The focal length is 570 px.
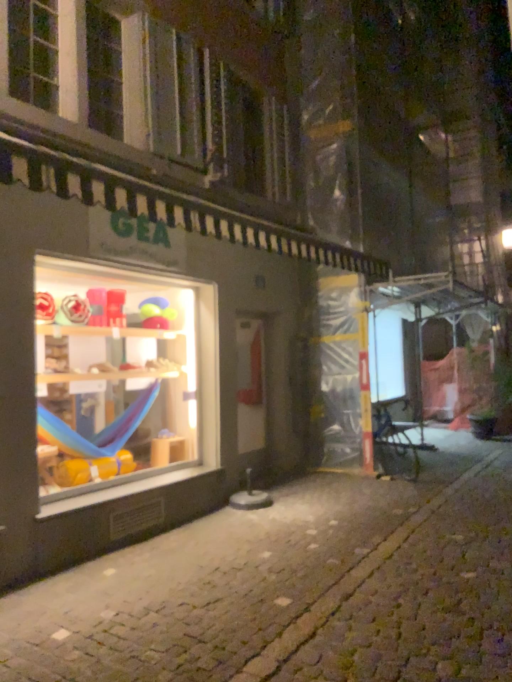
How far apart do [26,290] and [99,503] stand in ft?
5.96

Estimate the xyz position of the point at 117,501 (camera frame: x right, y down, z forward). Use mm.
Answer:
(-1161, 1413, 4844)

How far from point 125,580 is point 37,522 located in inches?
31.2

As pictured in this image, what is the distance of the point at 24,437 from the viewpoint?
4.23m

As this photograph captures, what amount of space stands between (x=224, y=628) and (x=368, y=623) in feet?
2.81

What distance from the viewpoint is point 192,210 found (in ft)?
13.1

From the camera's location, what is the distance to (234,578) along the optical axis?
4.10 meters

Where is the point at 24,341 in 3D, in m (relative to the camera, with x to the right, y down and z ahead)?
(-1.72, 0.06, 4.28)

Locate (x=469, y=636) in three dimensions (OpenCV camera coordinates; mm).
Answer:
(1204, 1704, 3223)

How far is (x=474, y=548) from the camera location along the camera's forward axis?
14.7ft

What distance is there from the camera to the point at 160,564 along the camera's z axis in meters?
4.38

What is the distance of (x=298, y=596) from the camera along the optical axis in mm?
3799

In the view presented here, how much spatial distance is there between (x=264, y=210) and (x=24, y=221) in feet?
6.17

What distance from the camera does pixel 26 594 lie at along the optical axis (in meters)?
3.88

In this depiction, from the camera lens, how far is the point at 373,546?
467cm

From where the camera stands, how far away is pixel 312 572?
4180 mm
